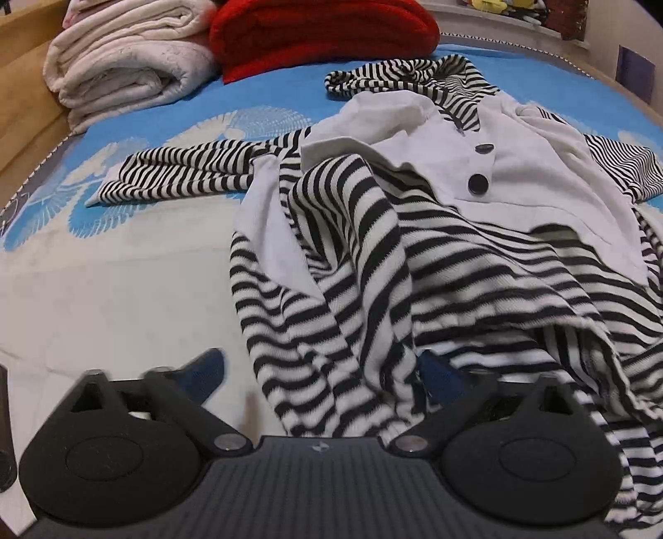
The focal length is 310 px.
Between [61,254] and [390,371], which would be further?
[61,254]

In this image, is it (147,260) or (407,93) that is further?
(407,93)

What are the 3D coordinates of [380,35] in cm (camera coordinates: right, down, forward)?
(13.8, -59.9, 56.8)

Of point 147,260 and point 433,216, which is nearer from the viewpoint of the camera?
point 433,216

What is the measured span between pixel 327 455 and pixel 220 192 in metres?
0.322

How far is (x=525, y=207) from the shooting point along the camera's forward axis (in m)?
0.237

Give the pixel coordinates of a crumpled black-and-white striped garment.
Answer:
(414, 257)

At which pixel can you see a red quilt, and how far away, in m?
(323, 32), 0.567 m

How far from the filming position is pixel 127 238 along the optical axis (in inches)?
11.85

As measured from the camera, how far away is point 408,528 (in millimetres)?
37

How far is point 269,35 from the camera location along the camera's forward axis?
0.564 metres

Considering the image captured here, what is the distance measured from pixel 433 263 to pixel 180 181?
1.016 ft

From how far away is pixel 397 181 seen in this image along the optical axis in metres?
0.238

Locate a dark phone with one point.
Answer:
[3,398]

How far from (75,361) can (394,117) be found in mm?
436

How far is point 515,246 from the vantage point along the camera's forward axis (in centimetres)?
21.3

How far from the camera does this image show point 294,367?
17.3 centimetres

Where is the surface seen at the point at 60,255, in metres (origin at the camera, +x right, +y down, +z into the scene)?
(-0.368, -0.034, 0.310)

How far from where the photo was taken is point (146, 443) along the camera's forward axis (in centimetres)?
5.2

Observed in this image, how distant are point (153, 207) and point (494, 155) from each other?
38.9cm
